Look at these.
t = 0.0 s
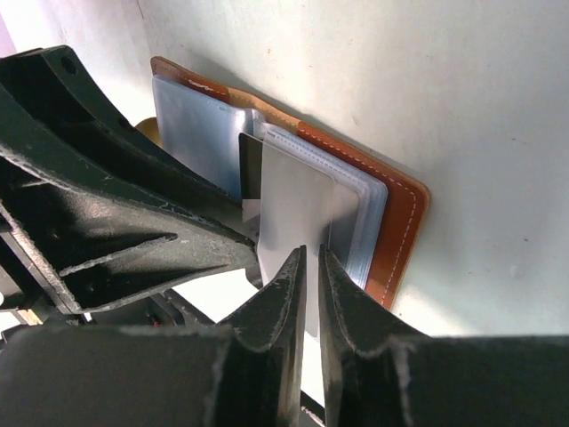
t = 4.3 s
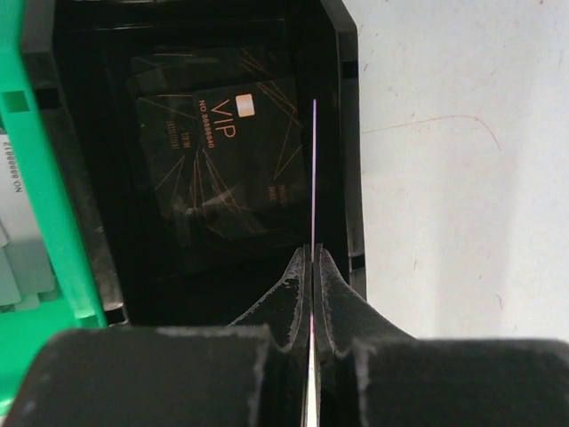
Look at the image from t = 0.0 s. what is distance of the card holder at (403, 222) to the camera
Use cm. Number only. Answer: 12.2
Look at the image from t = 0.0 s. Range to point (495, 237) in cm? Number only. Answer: 10.1
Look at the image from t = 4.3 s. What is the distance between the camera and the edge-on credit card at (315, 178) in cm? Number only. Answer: 21.1
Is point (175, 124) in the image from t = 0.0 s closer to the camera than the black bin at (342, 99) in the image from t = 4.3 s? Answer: no
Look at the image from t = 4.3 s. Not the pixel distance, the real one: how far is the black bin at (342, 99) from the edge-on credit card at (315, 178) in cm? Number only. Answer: 5.7
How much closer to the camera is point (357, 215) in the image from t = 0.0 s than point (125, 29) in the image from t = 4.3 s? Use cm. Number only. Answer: 5.8
